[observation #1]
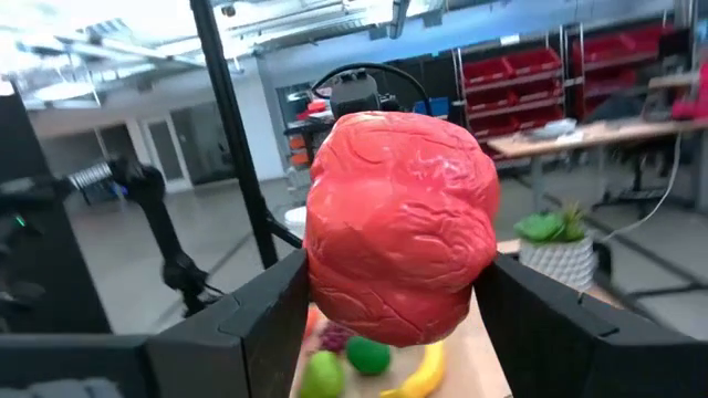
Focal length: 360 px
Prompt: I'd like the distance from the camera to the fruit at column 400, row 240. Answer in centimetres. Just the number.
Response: 8.3

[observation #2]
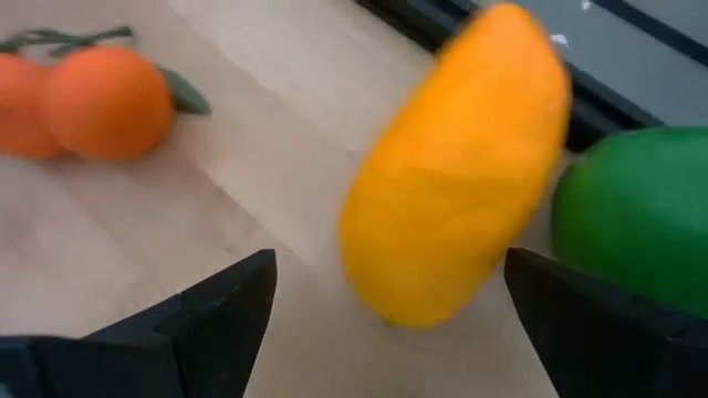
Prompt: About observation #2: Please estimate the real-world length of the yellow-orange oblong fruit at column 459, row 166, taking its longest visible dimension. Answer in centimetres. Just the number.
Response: 10.3

